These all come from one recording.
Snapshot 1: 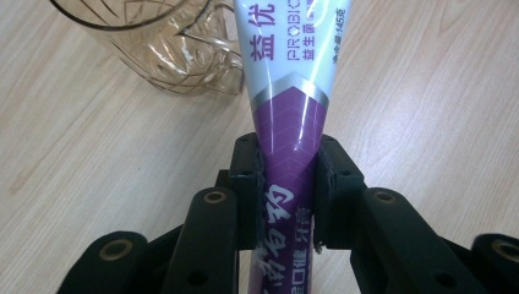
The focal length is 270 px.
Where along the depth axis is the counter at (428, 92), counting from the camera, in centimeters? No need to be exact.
Roughly 21 centimeters from the viewpoint.
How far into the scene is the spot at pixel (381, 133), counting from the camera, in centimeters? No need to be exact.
I'd estimate 20 centimeters.
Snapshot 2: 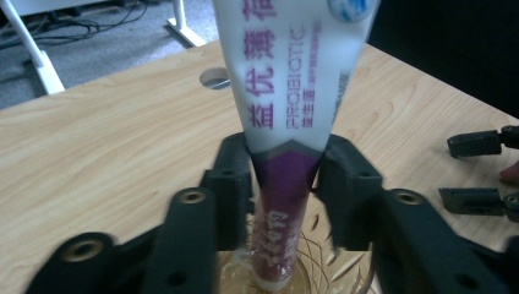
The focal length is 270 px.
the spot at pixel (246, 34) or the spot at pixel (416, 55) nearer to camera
It looks like the spot at pixel (246, 34) is nearer.
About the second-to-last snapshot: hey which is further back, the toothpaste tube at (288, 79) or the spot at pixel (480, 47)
Looks like the spot at pixel (480, 47).
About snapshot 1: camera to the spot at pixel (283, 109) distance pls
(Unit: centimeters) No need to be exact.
Looks like 8 centimeters.
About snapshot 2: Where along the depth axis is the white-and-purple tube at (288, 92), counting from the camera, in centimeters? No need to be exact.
The camera is 8 centimeters from the white-and-purple tube at (288, 92).
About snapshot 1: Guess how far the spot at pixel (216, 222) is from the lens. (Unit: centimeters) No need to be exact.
6 centimeters, roughly.
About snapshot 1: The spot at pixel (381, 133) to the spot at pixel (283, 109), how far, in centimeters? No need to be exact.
roughly 15 centimeters
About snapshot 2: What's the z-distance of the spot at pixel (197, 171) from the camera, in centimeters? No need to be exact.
Around 24 centimeters.
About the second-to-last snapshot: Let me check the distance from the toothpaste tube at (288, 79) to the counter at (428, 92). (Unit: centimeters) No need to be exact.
Roughly 18 centimeters.
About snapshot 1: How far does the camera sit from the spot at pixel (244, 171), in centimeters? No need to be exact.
Somewhere near 8 centimeters.
